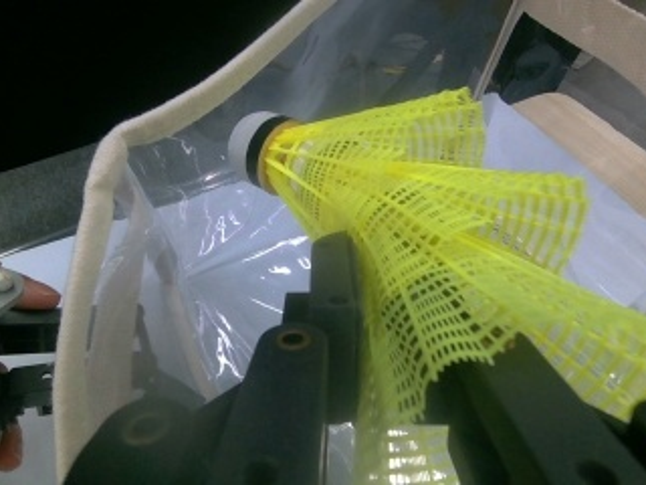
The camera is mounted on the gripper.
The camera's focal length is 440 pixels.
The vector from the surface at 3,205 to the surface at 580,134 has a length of 139.8 cm.
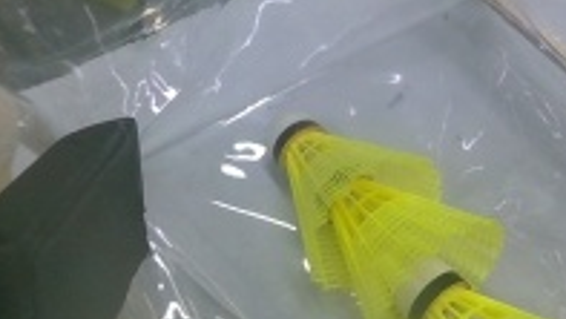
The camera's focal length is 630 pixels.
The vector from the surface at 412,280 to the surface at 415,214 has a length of 2.4 cm.
